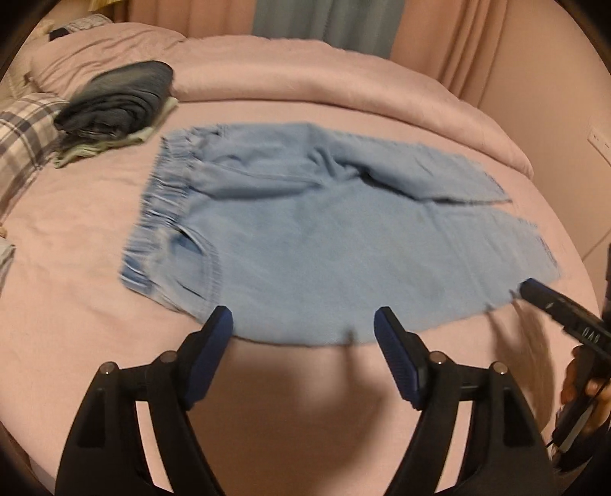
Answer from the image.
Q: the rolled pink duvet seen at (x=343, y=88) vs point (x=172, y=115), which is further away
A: the rolled pink duvet seen at (x=343, y=88)
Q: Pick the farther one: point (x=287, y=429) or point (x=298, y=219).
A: point (x=298, y=219)
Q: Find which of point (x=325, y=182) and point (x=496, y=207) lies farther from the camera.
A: point (x=496, y=207)
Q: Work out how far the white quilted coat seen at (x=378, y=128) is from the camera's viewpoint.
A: I can't answer that: there isn't a white quilted coat in the photo.
